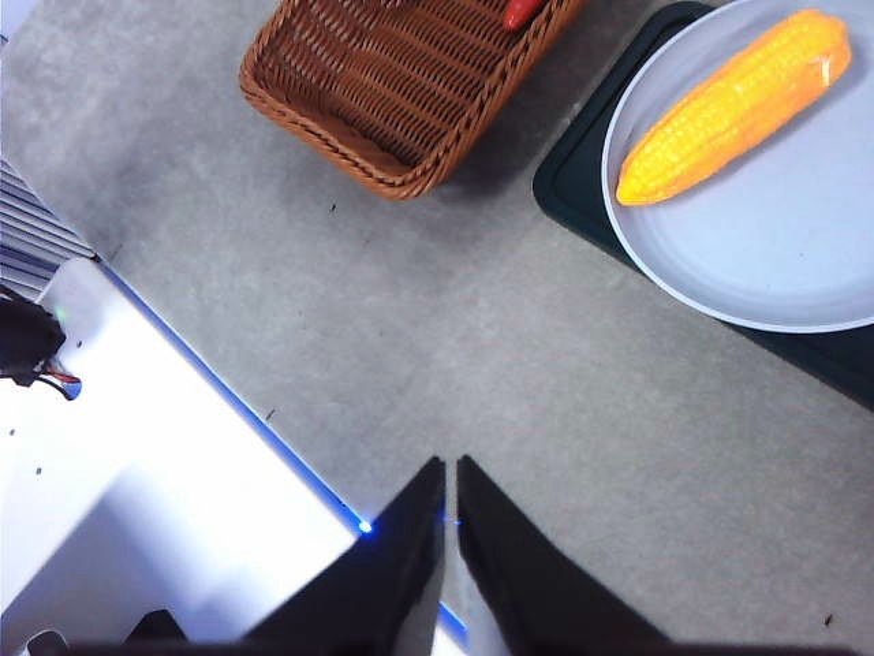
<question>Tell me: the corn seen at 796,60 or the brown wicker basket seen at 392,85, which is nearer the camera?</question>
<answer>the corn</answer>
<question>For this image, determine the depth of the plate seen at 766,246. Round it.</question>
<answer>about 34 cm</answer>
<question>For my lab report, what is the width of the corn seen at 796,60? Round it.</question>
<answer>about 4 cm</answer>
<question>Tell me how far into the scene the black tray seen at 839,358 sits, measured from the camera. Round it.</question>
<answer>about 32 cm</answer>
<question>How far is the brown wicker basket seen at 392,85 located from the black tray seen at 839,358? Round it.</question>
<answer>about 34 cm</answer>
